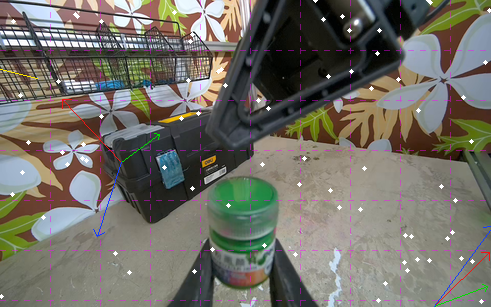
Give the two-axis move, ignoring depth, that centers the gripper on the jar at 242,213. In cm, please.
0.1 centimeters to the left / 3.9 centimeters up.
